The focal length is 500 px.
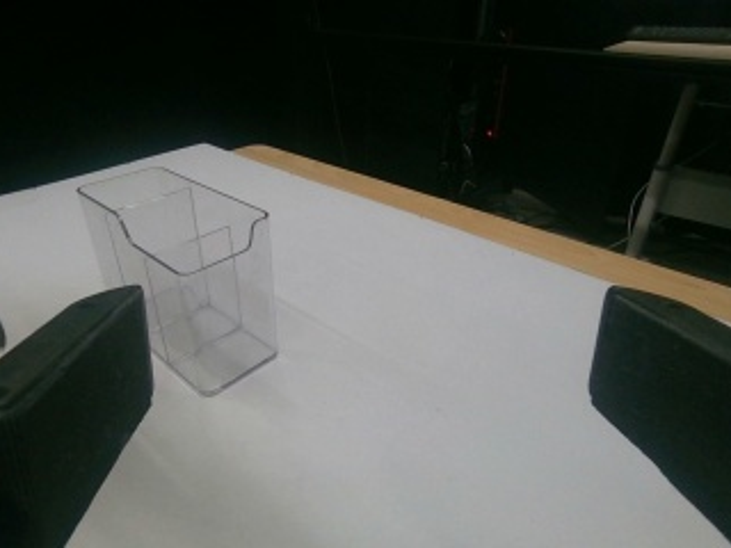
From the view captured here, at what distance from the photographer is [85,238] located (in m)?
0.467

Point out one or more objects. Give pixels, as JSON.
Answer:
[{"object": "clear holder", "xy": [181, 275]}]

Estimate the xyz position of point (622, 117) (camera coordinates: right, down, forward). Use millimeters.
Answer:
(866, -532, 1768)

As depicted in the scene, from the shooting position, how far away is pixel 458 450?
0.268 meters

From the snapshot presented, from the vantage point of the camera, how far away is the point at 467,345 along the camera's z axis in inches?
13.65

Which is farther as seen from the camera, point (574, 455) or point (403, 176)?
point (403, 176)

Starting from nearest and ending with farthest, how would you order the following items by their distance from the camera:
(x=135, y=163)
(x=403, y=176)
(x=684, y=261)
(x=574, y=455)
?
(x=574, y=455), (x=135, y=163), (x=403, y=176), (x=684, y=261)

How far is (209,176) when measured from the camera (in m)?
0.624

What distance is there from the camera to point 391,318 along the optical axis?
1.216 feet

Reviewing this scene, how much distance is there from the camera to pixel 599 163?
1.881 meters

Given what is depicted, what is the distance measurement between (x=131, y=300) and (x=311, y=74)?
1.601 meters

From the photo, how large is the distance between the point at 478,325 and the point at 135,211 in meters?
0.247

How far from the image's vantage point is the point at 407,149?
1.678 metres

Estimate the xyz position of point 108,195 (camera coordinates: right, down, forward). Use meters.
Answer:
(-0.172, -0.053, 0.316)

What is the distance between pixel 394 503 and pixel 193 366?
0.133 meters

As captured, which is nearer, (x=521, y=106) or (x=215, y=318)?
(x=215, y=318)

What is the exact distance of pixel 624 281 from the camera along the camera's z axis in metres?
0.464

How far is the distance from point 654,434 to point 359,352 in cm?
26.1
